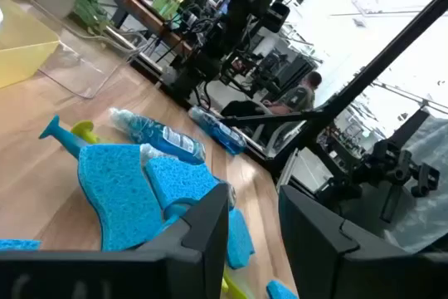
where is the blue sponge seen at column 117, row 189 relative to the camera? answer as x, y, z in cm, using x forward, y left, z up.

(26.1, 11.4, -3.7)

